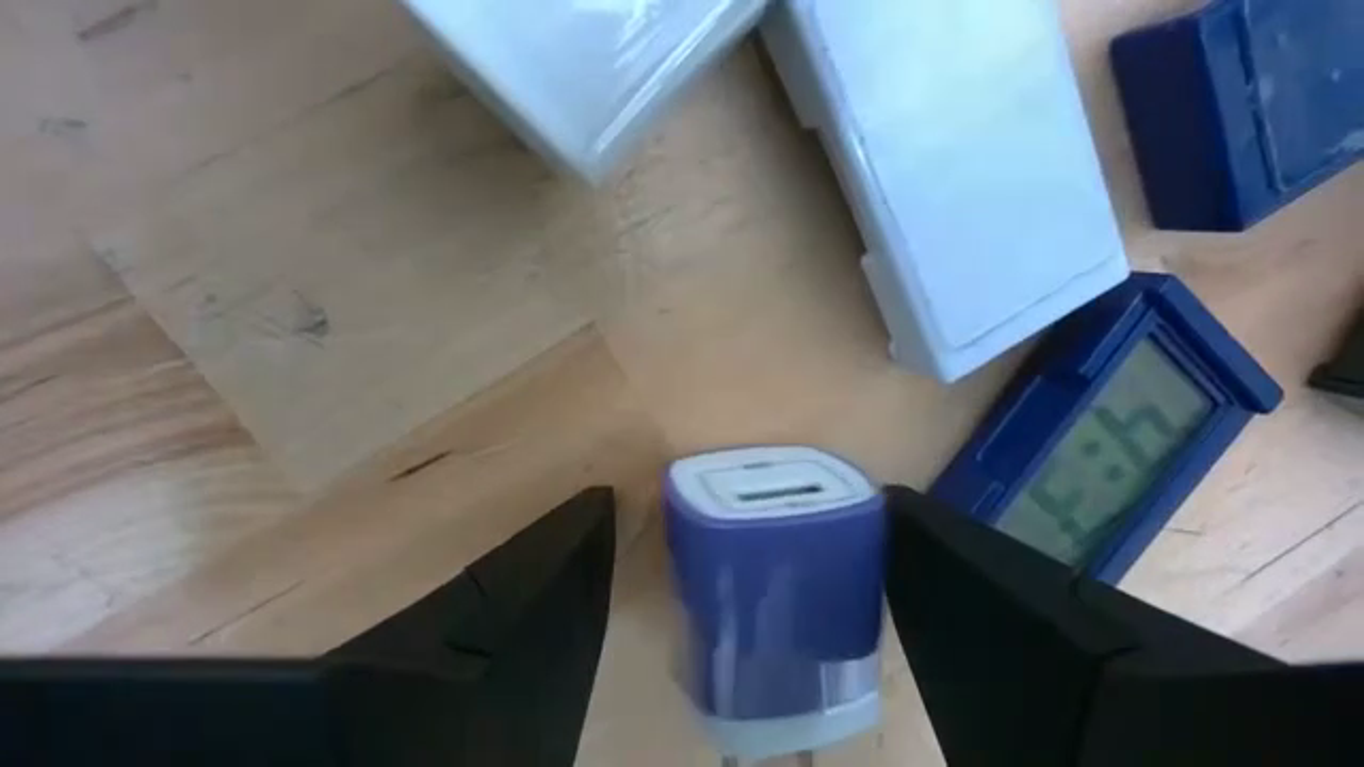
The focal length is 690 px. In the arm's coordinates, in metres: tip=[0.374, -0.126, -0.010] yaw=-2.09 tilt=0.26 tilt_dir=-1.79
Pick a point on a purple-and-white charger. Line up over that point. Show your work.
Purple-and-white charger: at (774, 576)
Spot straight below the gripper: (751, 510)
Offset right in the image ≈ -0.005 m, after correcting for the viewing angle (in raw pixels, the point is right of the landing spot)
Offset up in the image ≈ 0.001 m
Image right, in the arm's axes = (cos(yaw), sin(yaw)) = (cos(-2.09), sin(-2.09)) = (-0.496, -0.868)
Image up, in the arm's axes = (-sin(yaw), cos(yaw)) = (0.868, -0.496)
Move = offset right · image right + offset up · image up = -0.005 · (-0.496, -0.868) + 0.001 · (0.868, -0.496) = (0.003, 0.004) m
Target = tip + move = (0.374, -0.126) + (0.003, 0.004) = (0.377, -0.122) m
Distance to move = √(0.003² + 0.004²) = 0.005 m
Lined up before moving (within 0.02 m)? 0.005 < 0.02, so yes
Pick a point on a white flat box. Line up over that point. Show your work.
White flat box: at (945, 160)
Spot straight below the gripper: (751, 510)
Offset right in the image ≈ 0.021 m
Offset up in the image ≈ 0.052 m
Image right, in the arm's axes = (cos(yaw), sin(yaw)) = (cos(-2.09), sin(-2.09)) = (-0.496, -0.868)
Image up, in the arm's axes = (-sin(yaw), cos(yaw)) = (0.868, -0.496)
Move = offset right · image right + offset up · image up = 0.021 · (-0.496, -0.868) + 0.052 · (0.868, -0.496) = (0.035, -0.044) m
Target = tip + move = (0.374, -0.126) + (0.035, -0.044) = (0.409, -0.170) m
Distance to move = √(0.035² + (-0.044)²) = 0.056 m
Lined up before moving (within 0.02 m)? 0.056 ≥ 0.02, so no
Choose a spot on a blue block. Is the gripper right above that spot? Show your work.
Blue block: at (1258, 105)
Spot straight below the gripper: (751, 510)
Offset right in the image ≈ 0.071 m
Offset up in the image ≈ 0.060 m
Image right, in the arm's axes = (cos(yaw), sin(yaw)) = (cos(-2.09), sin(-2.09)) = (-0.496, -0.868)
Image up, in the arm's axes = (-sin(yaw), cos(yaw)) = (0.868, -0.496)
Move = offset right · image right + offset up · image up = 0.071 · (-0.496, -0.868) + 0.060 · (0.868, -0.496) = (0.017, -0.091) m
Target = tip + move = (0.374, -0.126) + (0.017, -0.091) = (0.391, -0.217) m
Distance to move = √(0.017² + (-0.091)²) = 0.093 m
Lined up (within 0.02 m)? 0.093 ≥ 0.02, so no
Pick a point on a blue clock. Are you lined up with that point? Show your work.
Blue clock: at (1105, 448)
Spot straight below the gripper: (751, 510)
Offset right in the image ≈ 0.056 m
Offset up in the image ≈ 0.008 m
Image right, in the arm's axes = (cos(yaw), sin(yaw)) = (cos(-2.09), sin(-2.09)) = (-0.496, -0.868)
Image up, in the arm's axes = (-sin(yaw), cos(yaw)) = (0.868, -0.496)
Move = offset right · image right + offset up · image up = 0.056 · (-0.496, -0.868) + 0.008 · (0.868, -0.496) = (-0.021, -0.053) m
Target = tip + move = (0.374, -0.126) + (-0.021, -0.053) = (0.353, -0.179) m
Distance to move = √((-0.021)² + (-0.053)²) = 0.057 m
Lined up (within 0.02 m)? 0.057 ≥ 0.02, so no
